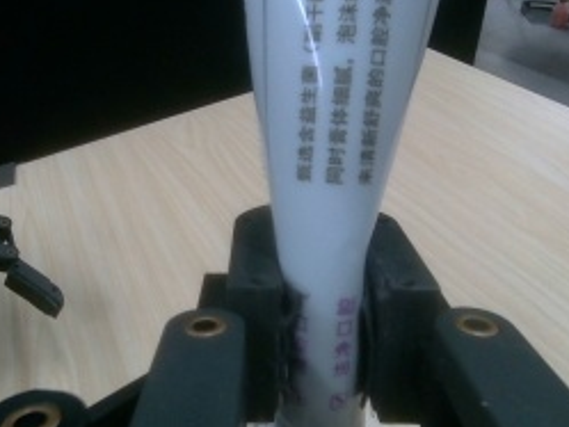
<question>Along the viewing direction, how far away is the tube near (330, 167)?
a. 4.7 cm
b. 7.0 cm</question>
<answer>b</answer>
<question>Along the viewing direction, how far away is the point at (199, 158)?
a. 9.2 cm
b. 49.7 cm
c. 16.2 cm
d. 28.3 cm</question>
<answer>b</answer>
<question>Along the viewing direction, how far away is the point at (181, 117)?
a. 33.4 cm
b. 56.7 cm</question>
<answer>b</answer>
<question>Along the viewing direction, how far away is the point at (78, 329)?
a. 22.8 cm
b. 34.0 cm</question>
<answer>b</answer>
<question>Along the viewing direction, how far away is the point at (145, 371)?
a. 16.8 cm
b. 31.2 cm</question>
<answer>b</answer>
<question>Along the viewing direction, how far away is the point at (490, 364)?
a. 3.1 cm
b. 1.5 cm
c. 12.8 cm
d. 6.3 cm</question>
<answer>d</answer>
